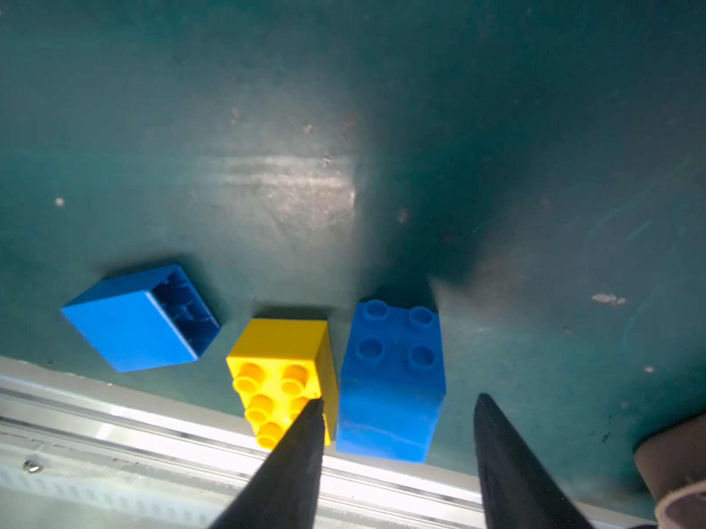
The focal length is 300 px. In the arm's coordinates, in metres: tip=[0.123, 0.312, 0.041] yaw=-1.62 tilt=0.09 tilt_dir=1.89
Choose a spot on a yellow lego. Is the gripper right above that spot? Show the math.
Yellow lego: pixel (280, 357)
Going straight down, the gripper lands at: (389, 417)
Gap right in the image ≈ -0.038 m
Gap up in the image ≈ 0.009 m
Image right, in the arm's axes = (cos(yaw), sin(yaw)) = (cos(-1.62), sin(-1.62)) = (-0.049, -0.999)
Image up, in the arm's axes = (-sin(yaw), cos(yaw)) = (0.999, -0.049)
Move = gap right × image right + gap up × image up = -0.038 × (-0.049, -0.999) + 0.009 × (0.999, -0.049) = (0.011, 0.038) m
Goal = tip + move = (0.123, 0.312) + (0.011, 0.038) = (0.134, 0.350) m
Distance to move = √(0.011² + 0.038²) = 0.040 m
Lined up (within 0.02 m)? 0.040 ≥ 0.02, so no
